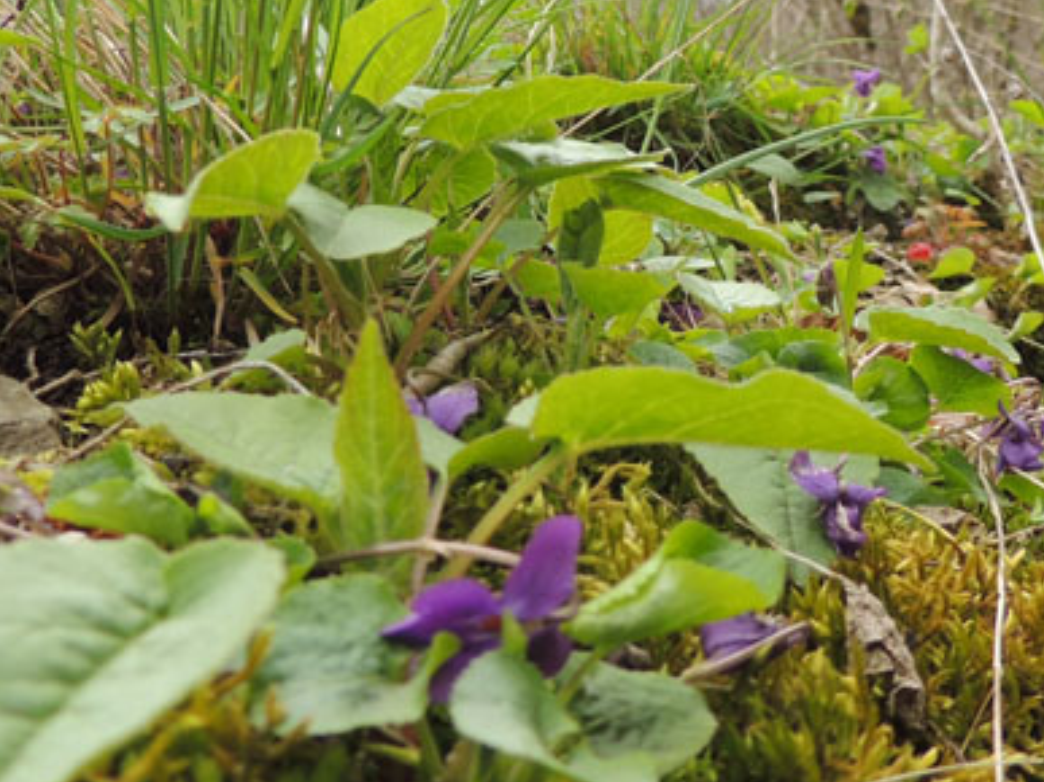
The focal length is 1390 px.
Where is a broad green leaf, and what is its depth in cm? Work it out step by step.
Location: (708, 413)
Endpoints: (538, 403), (913, 448)
Size in the image = sqrt((913 - 538)^2 + (448 - 403)^2) = 378 px
Physical size ≈ 3.7 cm
Distance = focal length * physical size / size in the image = 1390 * 3.7 / 378 = 13.6 cm
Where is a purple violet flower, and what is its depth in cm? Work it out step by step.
Location: (489, 613)
Endpoints: (411, 648), (584, 537)
Size in the image = sqrt((584 - 411)^2 + (648 - 537)^2) = 206 px
Physical size ≈ 1.9 cm
Distance = focal length * physical size / size in the image = 1390 * 1.9 / 206 = 12.8 cm
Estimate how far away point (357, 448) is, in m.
0.137
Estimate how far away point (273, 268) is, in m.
0.223
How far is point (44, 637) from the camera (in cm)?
10.4
